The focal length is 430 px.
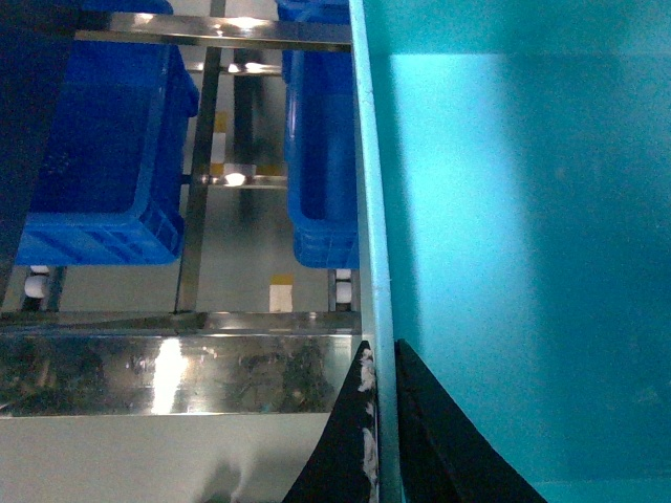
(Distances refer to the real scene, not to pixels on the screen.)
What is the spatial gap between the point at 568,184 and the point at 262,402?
6.98 inches

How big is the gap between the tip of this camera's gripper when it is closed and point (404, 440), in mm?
22

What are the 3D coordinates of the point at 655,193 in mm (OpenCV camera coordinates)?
(154, -33, 207)

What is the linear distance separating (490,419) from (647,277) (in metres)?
0.103

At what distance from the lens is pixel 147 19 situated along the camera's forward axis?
30.2 centimetres

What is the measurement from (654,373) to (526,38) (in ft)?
0.563

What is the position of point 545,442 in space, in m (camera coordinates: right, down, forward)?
(0.083, 0.075, 0.172)

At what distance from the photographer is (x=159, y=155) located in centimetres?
50.3

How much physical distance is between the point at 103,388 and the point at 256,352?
6.6cm

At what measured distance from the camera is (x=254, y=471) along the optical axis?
79.5 cm

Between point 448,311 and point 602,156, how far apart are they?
11.6cm

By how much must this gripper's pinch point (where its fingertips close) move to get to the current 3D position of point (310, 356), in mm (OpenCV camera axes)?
(-23, 21, 90)

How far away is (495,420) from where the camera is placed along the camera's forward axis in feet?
0.569

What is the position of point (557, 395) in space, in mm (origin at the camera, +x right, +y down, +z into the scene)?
(91, 58, 179)

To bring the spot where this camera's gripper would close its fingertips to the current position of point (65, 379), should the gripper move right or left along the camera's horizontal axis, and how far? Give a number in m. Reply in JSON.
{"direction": "left", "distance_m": 0.126}

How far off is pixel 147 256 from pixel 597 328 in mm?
506

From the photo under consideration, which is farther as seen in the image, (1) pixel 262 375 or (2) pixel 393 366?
(1) pixel 262 375

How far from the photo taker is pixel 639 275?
0.646 ft

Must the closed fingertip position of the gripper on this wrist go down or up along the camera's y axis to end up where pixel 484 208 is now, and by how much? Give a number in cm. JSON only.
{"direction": "up", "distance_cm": 4.7}

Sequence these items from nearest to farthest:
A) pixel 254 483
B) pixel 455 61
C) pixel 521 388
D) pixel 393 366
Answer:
pixel 393 366 < pixel 521 388 < pixel 455 61 < pixel 254 483

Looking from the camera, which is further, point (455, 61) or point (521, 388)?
point (455, 61)

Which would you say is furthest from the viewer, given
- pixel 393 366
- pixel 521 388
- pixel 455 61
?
pixel 455 61

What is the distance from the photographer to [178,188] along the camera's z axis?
570 millimetres

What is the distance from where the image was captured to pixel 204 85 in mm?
694

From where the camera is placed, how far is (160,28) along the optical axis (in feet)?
0.973

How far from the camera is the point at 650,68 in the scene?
0.225 meters
